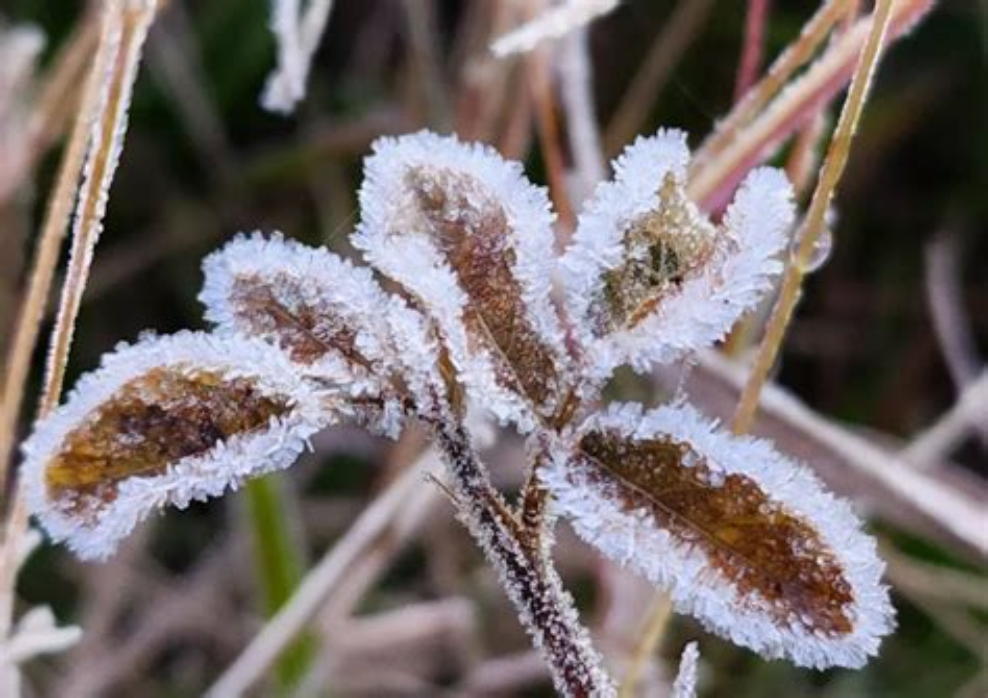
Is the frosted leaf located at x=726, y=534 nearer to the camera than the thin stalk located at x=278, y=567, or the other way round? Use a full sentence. Comparing the thin stalk located at x=278, y=567 and the frosted leaf located at x=726, y=534, the smaller distance from the camera belongs to the frosted leaf.
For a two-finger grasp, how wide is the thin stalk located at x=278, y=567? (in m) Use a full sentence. The real width of the thin stalk located at x=278, y=567 is roughly 0.003 metres.
